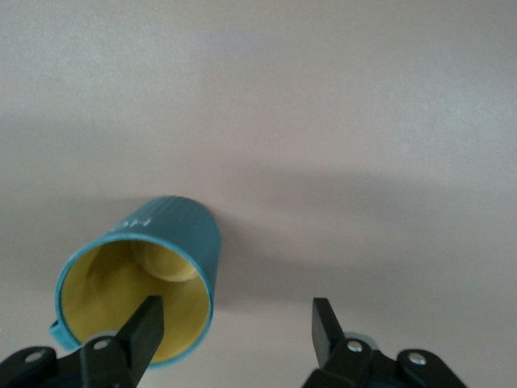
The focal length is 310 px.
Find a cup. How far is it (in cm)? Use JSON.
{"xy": [121, 271], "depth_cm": 23.6}
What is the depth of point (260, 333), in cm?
28.3
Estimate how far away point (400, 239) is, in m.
0.266
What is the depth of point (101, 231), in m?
0.255
